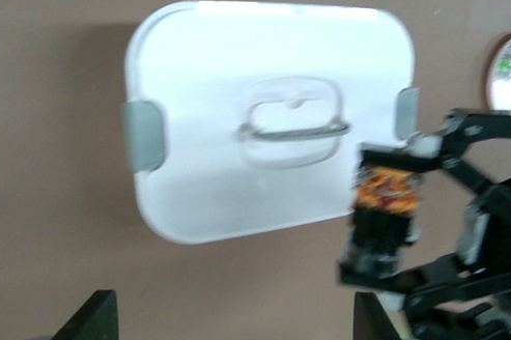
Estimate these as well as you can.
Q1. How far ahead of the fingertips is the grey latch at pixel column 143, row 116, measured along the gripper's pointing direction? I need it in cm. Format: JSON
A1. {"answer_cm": 20}

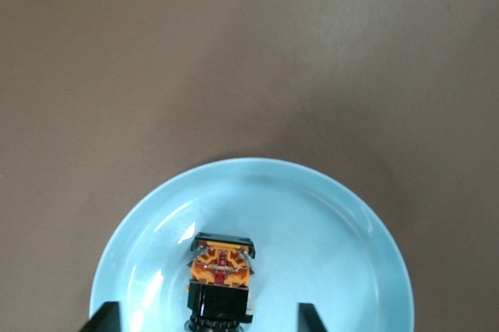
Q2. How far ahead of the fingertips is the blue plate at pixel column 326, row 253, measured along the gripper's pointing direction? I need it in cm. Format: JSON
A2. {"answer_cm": 3}

